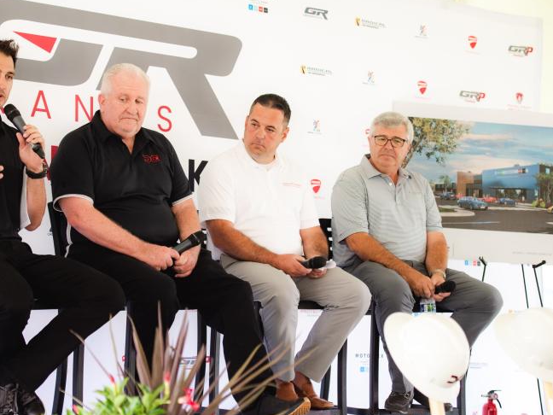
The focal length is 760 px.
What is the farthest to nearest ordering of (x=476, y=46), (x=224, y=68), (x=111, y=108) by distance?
1. (x=476, y=46)
2. (x=224, y=68)
3. (x=111, y=108)

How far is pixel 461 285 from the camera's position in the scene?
144 inches

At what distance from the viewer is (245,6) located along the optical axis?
4.09 metres

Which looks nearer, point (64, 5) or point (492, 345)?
point (64, 5)

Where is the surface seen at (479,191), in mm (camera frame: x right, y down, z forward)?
(1187, -92, 4484)

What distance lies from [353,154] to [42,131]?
5.81 ft

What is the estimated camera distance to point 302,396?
3.10m

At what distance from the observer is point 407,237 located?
3.83 m

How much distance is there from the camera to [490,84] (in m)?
4.84

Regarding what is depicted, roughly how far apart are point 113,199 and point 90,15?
1077 millimetres

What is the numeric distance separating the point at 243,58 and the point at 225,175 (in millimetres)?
879

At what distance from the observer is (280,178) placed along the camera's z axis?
3.67m

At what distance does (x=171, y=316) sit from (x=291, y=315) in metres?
0.51

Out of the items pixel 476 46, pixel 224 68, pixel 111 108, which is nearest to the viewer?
pixel 111 108

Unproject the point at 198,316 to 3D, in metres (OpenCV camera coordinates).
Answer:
(-0.31, 0.44, 3.01)

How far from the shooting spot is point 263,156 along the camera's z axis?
3645mm

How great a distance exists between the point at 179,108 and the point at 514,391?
260 centimetres

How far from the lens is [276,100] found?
3.64 metres

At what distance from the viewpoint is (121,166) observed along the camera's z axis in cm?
313

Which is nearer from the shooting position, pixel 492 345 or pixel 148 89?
pixel 148 89

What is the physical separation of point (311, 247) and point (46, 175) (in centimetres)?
130

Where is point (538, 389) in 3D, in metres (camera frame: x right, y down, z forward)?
(1.57, 1.10, 4.61)

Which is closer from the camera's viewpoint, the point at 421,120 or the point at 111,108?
the point at 111,108
